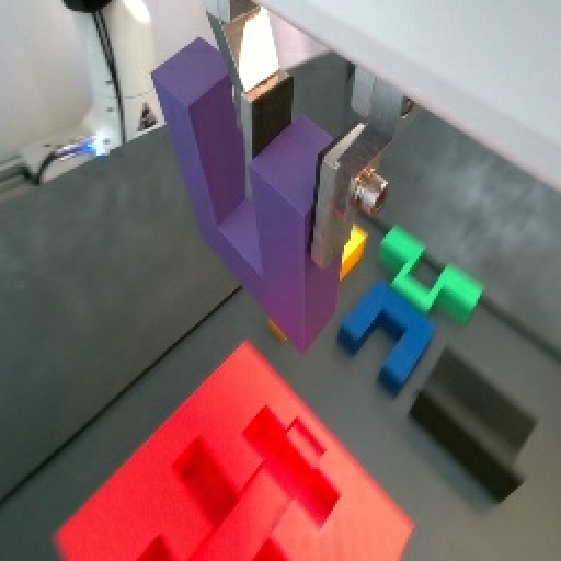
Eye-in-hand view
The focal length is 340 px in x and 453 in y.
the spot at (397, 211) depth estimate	64 cm
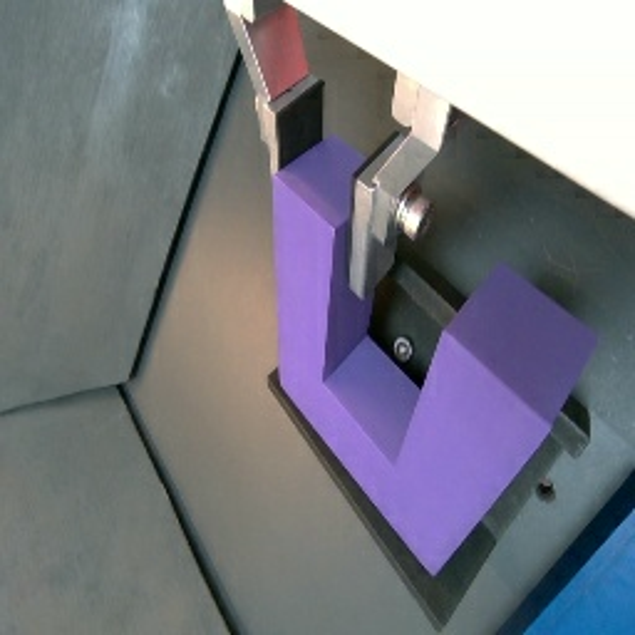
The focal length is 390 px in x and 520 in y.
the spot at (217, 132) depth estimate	29 cm
